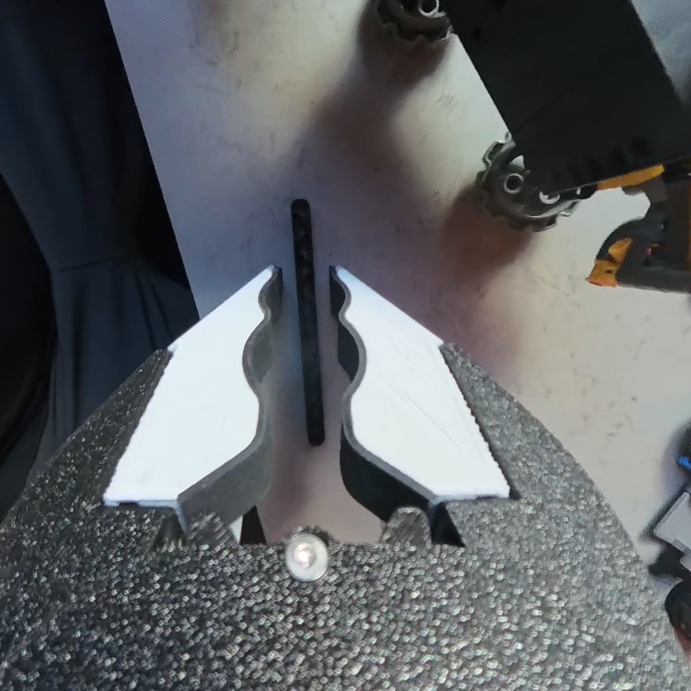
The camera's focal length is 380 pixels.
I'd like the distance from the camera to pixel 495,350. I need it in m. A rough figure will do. around 0.18 meters
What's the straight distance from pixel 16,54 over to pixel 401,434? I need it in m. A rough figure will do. around 0.31 meters
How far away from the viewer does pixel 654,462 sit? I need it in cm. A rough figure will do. around 19 centimeters
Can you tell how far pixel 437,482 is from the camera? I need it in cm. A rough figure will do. around 7 centimeters
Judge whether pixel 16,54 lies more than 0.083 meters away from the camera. yes
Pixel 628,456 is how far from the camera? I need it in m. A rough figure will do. around 0.19 meters
